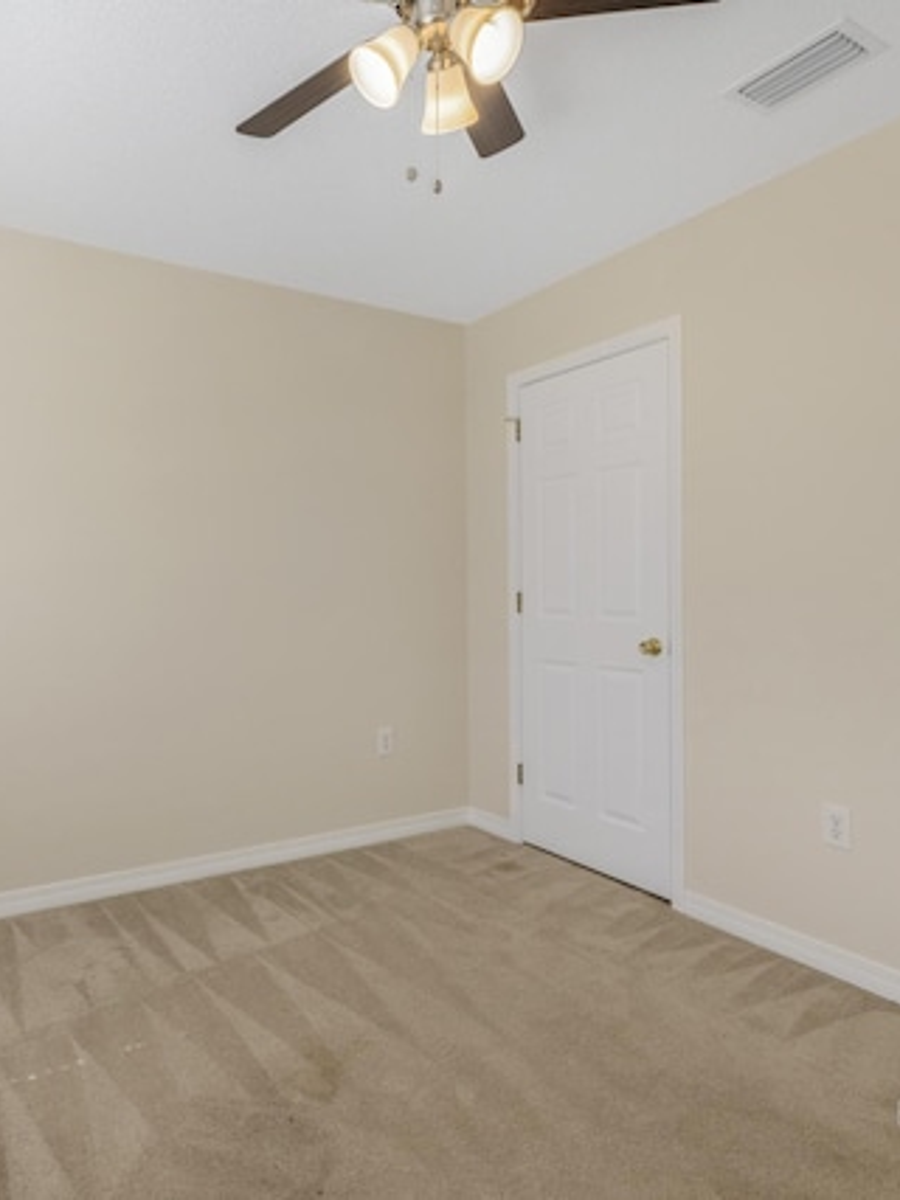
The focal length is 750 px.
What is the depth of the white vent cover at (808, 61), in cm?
190.9
